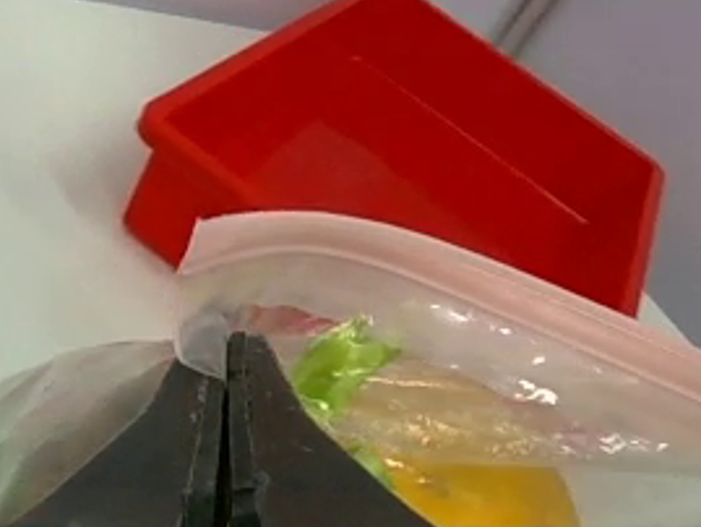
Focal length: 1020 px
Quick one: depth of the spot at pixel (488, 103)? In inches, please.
34.7 in
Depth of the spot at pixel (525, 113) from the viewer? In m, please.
0.876 m
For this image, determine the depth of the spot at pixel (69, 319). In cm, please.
49.2 cm
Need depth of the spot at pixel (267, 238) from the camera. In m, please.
0.147 m
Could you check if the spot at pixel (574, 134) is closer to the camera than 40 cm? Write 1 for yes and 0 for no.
0
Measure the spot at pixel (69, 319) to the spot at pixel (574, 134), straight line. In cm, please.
51.6 cm
